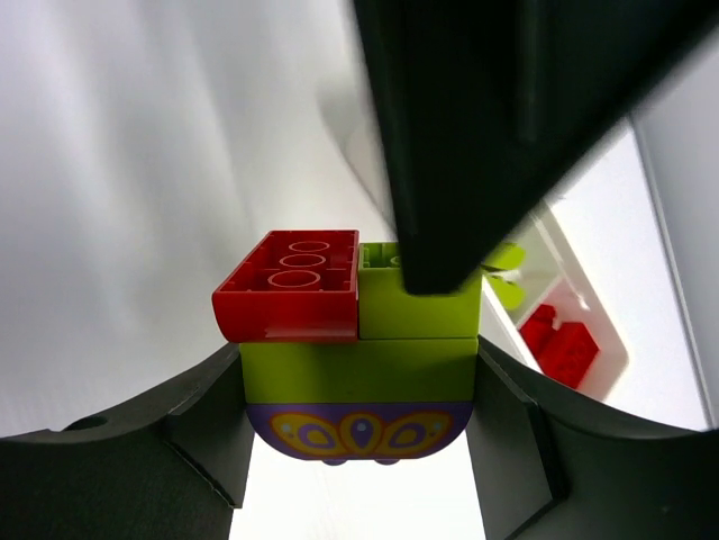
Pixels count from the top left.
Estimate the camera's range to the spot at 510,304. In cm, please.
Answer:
32.7 cm
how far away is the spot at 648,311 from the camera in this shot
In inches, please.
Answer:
18.7 in
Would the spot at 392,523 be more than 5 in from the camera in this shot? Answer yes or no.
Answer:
yes
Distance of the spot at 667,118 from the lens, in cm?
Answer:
51.9 cm
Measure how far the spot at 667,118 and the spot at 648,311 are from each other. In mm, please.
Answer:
235 mm
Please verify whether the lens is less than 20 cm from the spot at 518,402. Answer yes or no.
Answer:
yes
